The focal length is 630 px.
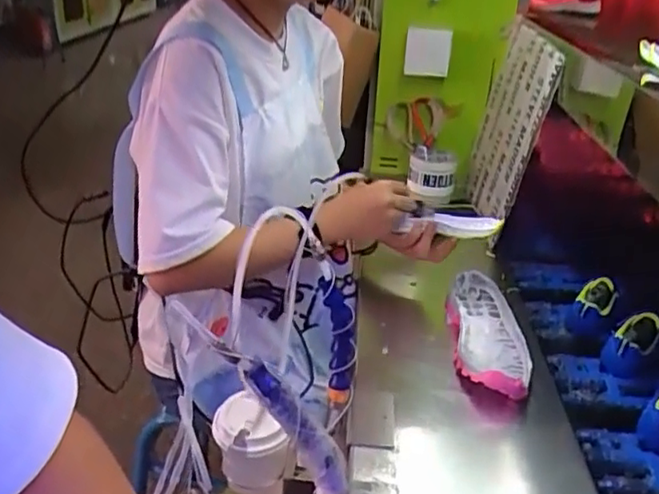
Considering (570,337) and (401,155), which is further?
(401,155)

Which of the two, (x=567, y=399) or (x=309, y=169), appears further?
(x=309, y=169)

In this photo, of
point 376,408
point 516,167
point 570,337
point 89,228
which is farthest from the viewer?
point 89,228

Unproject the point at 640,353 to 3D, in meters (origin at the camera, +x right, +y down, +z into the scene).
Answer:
(0.420, 0.144, 0.845)

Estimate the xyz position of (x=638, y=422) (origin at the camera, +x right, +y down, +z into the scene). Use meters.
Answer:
(0.369, 0.210, 0.747)

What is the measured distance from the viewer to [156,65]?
0.78 m

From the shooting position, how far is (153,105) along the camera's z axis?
0.76 m

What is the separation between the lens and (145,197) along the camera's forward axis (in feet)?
2.49

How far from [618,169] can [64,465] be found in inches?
71.36

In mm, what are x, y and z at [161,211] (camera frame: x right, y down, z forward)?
(-194, -41, 724)

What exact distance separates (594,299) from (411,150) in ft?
2.03

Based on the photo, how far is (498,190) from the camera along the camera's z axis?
1.17 meters

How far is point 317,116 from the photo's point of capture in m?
0.97

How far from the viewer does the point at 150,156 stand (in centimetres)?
77.3

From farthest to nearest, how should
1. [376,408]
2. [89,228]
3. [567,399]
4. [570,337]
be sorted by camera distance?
1. [89,228]
2. [570,337]
3. [567,399]
4. [376,408]

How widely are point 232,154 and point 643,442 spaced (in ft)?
1.95

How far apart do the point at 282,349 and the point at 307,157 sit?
293 millimetres

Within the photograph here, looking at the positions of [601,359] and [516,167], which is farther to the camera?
[516,167]

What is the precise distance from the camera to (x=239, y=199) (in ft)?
2.72

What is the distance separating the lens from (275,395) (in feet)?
1.80

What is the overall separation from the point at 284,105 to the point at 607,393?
1.967 feet

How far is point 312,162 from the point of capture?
3.086 ft

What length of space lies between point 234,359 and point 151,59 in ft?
1.44
